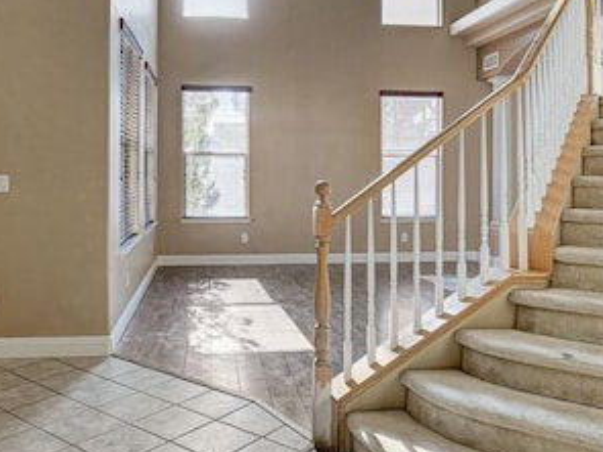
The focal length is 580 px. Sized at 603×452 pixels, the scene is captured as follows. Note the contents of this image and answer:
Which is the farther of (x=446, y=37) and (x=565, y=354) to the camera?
(x=446, y=37)

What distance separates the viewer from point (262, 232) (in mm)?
7329

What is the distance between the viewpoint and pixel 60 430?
8.86 feet

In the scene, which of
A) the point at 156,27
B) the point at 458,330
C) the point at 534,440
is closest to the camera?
the point at 534,440

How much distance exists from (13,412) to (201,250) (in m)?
4.40

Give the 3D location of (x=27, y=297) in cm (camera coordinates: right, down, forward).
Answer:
(-176, 45, 367)

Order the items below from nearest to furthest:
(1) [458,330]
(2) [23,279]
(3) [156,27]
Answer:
(1) [458,330]
(2) [23,279]
(3) [156,27]

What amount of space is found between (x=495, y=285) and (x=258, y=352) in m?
1.75

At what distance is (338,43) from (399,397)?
5.65 m

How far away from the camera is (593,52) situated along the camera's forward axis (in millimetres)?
3840

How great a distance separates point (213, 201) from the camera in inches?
287

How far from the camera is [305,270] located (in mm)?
6927

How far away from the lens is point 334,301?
4.97 meters

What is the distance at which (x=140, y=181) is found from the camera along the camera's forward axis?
5396 mm

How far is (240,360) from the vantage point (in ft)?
12.1

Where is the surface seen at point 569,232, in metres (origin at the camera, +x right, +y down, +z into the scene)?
(1.32, 0.02, 2.92)

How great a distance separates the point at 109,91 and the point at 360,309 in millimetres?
2632

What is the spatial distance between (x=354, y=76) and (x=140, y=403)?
545 centimetres

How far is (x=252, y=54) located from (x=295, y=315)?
3747mm

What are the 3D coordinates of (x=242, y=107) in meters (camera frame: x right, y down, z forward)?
(-0.76, -1.53, 7.20)

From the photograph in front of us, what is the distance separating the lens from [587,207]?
3.11 m

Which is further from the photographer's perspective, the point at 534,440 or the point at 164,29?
the point at 164,29
